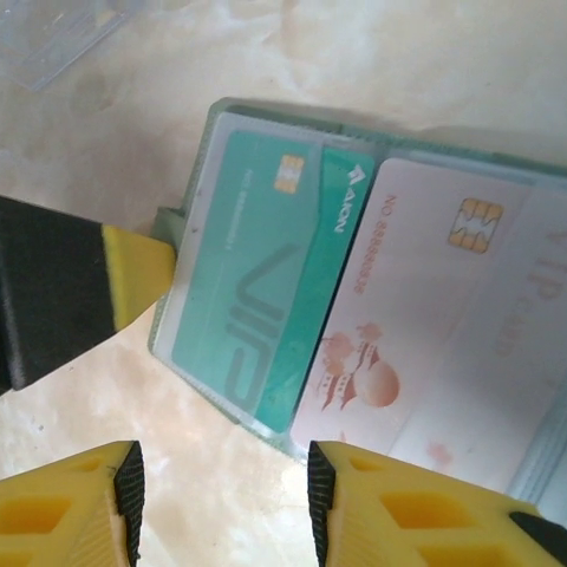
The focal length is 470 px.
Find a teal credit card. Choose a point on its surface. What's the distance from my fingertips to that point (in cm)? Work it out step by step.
Where the fingertips would meet: at (226, 464), depth ~ 9.3 cm
Teal credit card: at (285, 213), depth ~ 14.2 cm
Forward = object depth - fingertip depth = 14.2 - 9.3 = 4.9 cm
Right of the fingertips ~ 1.8 cm
Down from the fingertips ~ -5.8 cm
Straight-line distance = sqrt(forward**2 + right**2 + down**2) = sqrt(4.9**2 + 1.8**2 + (-5.8)**2) = 7.8 cm
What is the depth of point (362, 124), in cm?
13.9
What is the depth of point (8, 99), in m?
0.288
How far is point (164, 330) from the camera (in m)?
0.180
